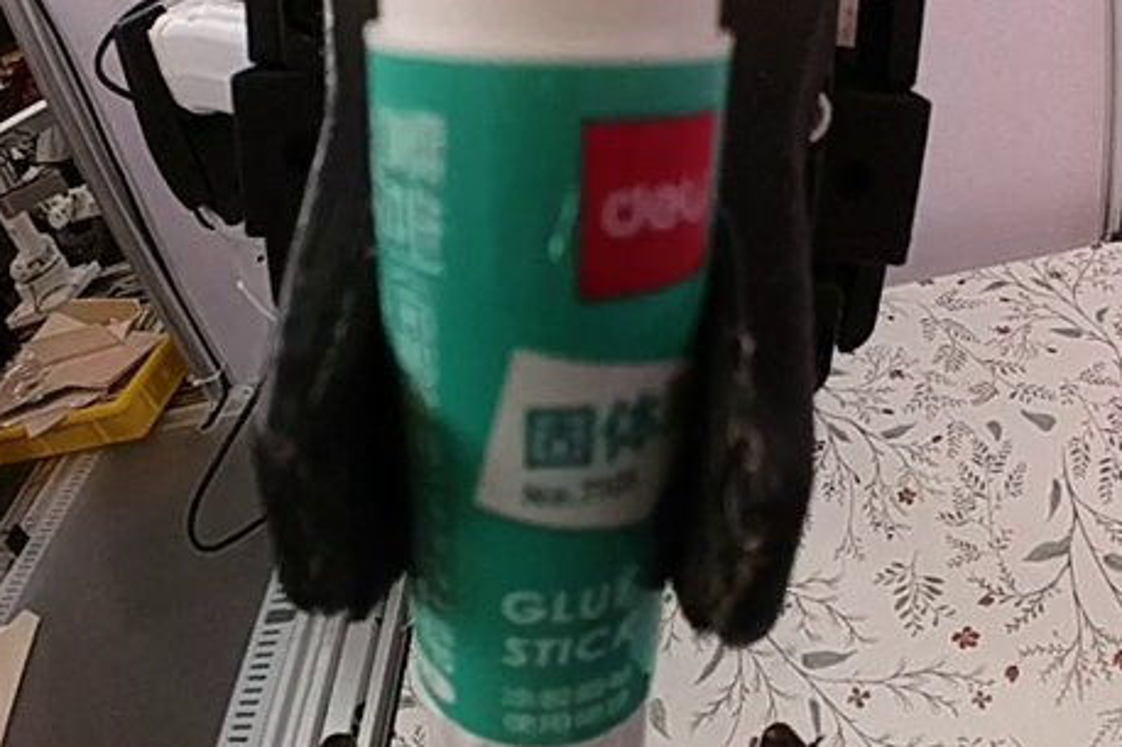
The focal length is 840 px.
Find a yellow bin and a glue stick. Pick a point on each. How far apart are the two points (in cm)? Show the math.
Yellow bin: pixel (131, 417), depth: about 88.2 cm
Glue stick: pixel (549, 50), depth: about 3.6 cm
Offset across the image: about 48.7 cm
Depth offset = 88.2 - 3.6 = 84.6 cm
Total distance = sqrt(offset across the image^2 + depth offset^2) = sqrt(48.7^2 + 84.6^2) = 97.6 cm
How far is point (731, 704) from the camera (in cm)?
47.1
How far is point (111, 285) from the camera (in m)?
1.324
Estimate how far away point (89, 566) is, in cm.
74.5
